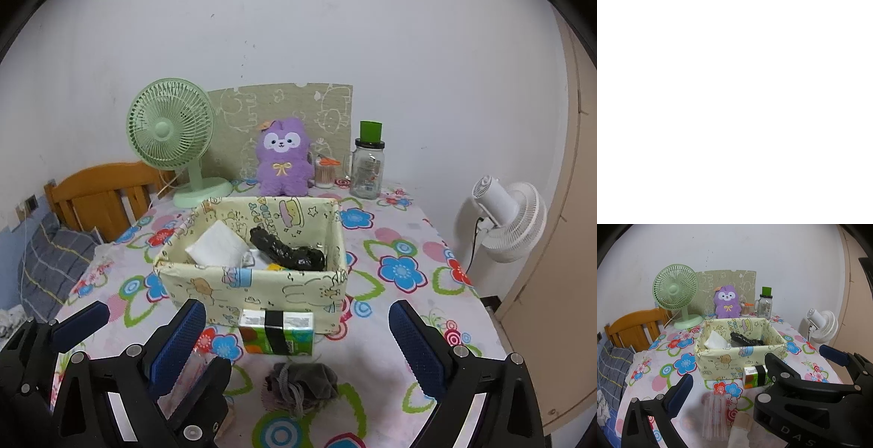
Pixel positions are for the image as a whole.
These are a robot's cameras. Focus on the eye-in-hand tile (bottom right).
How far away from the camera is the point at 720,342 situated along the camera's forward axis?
0.961ft

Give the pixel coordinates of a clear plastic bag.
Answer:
[716,415]

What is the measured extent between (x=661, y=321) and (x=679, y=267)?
45.1 cm

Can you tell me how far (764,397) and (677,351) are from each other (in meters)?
0.368

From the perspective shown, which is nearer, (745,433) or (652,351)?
(745,433)

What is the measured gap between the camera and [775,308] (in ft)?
2.265

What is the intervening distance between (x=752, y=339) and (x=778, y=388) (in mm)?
299

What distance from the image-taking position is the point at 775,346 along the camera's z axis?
0.672ft

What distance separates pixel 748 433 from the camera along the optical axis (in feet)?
0.470

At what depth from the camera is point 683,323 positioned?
1.627 ft

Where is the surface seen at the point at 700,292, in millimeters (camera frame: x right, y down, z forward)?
(-215, -316, 566)

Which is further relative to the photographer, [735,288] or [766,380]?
[735,288]

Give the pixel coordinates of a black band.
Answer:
[761, 375]

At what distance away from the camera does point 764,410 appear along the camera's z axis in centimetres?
4.9

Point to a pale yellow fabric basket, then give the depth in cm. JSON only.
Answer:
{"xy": [740, 362], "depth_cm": 21.3}

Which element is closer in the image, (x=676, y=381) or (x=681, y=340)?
(x=676, y=381)

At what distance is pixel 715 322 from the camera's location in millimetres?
313

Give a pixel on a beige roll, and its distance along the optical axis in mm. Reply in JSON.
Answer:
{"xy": [740, 429], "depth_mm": 144}

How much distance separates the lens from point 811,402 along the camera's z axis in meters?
0.041

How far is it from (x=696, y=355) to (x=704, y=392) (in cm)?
9.5

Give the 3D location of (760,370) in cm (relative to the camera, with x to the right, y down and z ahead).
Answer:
(5.0, 5.3, 21.3)
